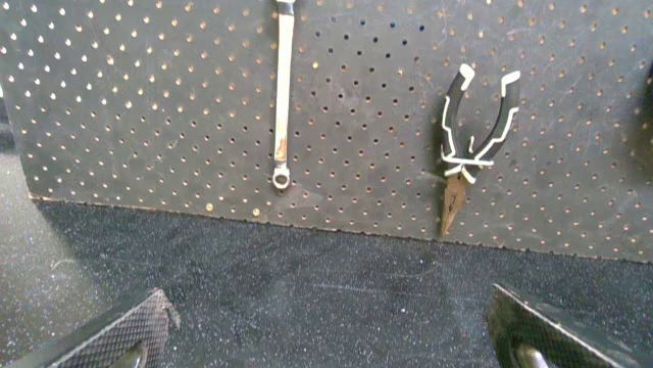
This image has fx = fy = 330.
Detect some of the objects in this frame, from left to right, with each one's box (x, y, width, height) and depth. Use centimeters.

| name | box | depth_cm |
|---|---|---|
| black pegboard | [0, 0, 653, 261] | 32.6 |
| silver metal wrench | [272, 0, 23, 190] | 34.7 |
| black and white pliers | [441, 63, 79, 172] | 30.8 |

